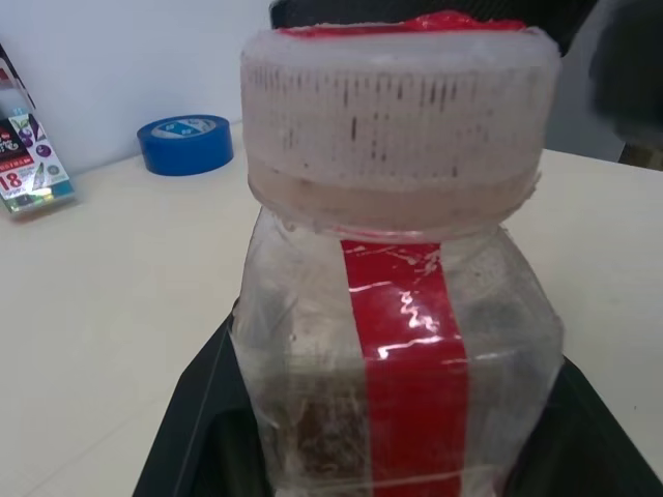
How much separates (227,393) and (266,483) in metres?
0.015

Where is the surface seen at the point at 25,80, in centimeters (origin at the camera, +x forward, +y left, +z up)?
(44.4, 33.7, 18.9)

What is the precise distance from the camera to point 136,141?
557 mm

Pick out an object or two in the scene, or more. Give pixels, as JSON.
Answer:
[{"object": "red strip", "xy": [408, 342]}]

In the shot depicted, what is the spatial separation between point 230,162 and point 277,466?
20.50 inches

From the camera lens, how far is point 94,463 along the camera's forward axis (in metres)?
0.208

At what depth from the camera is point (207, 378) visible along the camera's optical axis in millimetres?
67

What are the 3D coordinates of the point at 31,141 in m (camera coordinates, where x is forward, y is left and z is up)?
(0.413, 0.307, 0.113)

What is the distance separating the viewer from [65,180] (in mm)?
433

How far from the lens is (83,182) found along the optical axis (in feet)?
1.615

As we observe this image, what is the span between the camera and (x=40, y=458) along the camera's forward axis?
21.1 cm

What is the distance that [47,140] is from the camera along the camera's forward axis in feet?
1.386

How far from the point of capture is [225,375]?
6.6 centimetres
